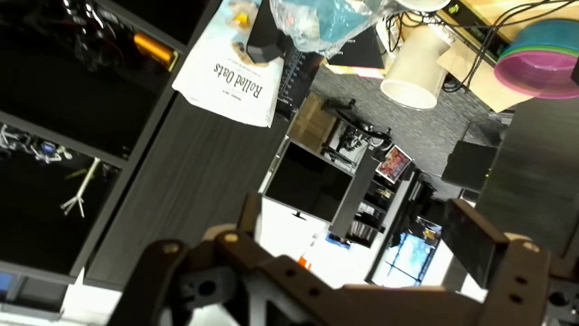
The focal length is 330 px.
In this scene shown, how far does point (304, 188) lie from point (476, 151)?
1.20m

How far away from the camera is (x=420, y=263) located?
4.30 meters

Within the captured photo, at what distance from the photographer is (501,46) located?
53.5 centimetres

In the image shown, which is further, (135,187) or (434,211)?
(434,211)

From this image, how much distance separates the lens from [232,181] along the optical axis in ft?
3.00

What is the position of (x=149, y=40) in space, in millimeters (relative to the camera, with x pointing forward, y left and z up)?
(917, 388, 338)

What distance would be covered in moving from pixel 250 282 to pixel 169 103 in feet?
2.64

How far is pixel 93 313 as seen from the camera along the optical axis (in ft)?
8.73

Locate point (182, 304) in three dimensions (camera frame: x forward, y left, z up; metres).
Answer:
(0.106, 0.034, -0.045)

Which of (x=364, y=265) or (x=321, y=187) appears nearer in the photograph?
(x=321, y=187)

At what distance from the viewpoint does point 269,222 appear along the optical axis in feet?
11.91

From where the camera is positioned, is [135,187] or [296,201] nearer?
[135,187]

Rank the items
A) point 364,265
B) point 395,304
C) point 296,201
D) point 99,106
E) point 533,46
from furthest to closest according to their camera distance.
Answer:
1. point 364,265
2. point 296,201
3. point 99,106
4. point 533,46
5. point 395,304

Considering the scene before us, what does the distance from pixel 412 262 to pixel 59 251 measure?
166.90 inches

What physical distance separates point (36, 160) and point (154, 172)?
1.445 feet

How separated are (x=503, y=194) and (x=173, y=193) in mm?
1779

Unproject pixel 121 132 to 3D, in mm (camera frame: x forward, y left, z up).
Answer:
(1027, 521, 95)

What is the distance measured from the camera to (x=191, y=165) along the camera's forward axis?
0.87m

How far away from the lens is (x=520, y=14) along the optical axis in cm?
47.4

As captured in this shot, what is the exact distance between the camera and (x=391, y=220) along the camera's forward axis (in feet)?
13.62

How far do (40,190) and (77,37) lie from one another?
47.3cm

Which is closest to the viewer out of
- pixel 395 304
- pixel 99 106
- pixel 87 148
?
pixel 395 304

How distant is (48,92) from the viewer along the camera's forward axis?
95.0 cm
